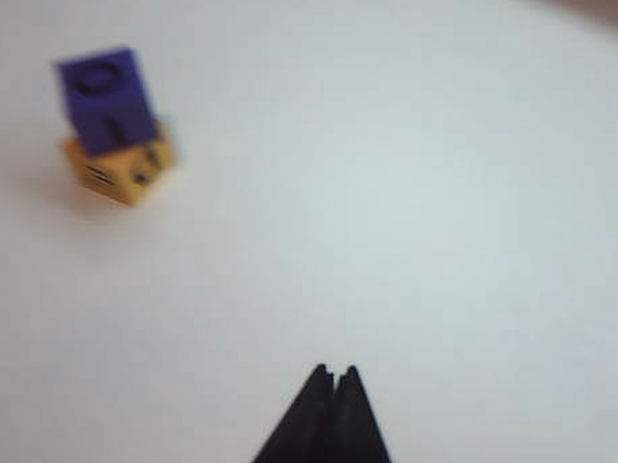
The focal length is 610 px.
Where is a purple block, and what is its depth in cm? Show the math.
Location: (105, 95)
Edge pixels: (93, 56), (119, 148)
Span in the image = sqrt((119 - 93)^2 + (148 - 56)^2) = 96 px
True span ≈ 6.6 cm
Distance = focal length * true span / span in the image = 610 * 6.6 / 96 = 41.9 cm
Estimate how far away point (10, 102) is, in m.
0.526
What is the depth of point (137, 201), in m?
0.473
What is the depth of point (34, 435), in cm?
37.7
